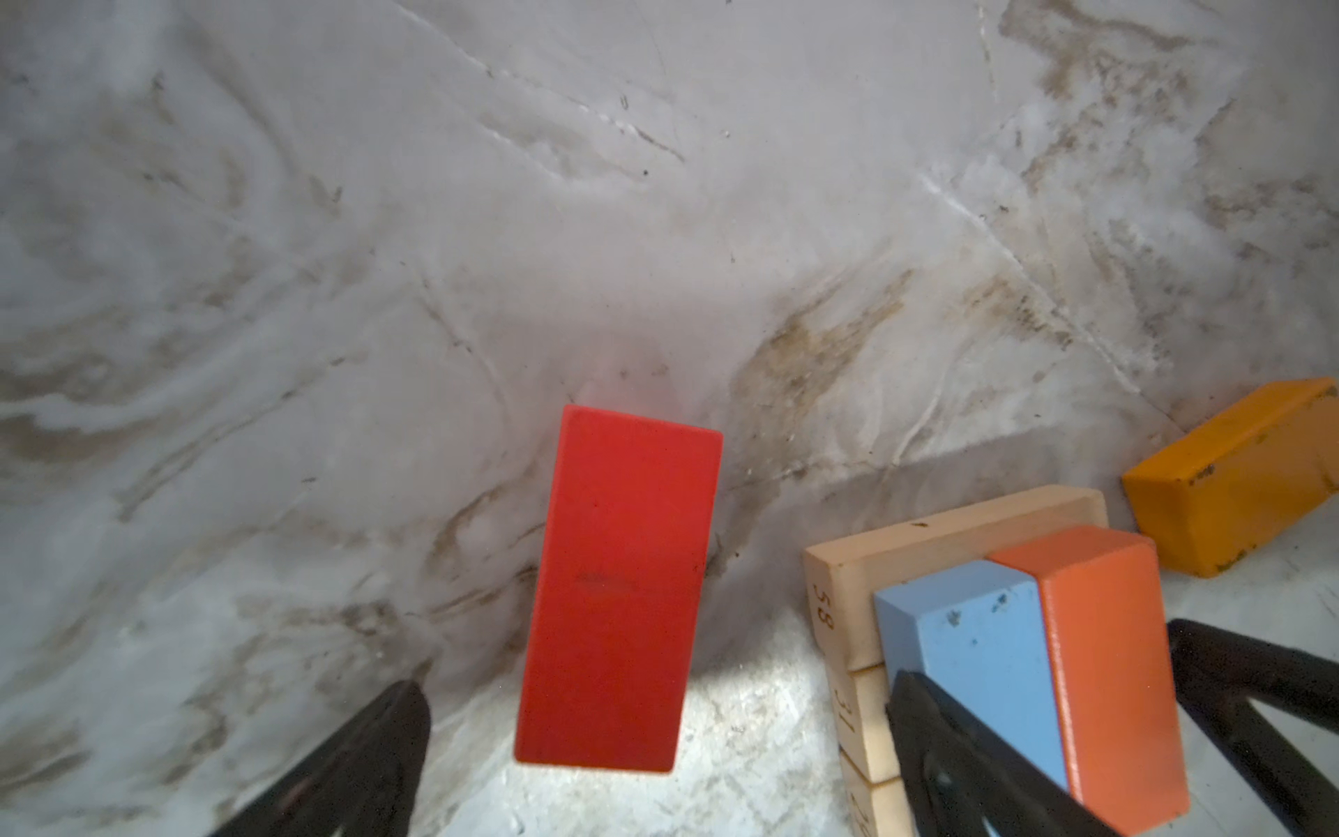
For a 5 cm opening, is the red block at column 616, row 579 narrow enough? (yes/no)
Yes.
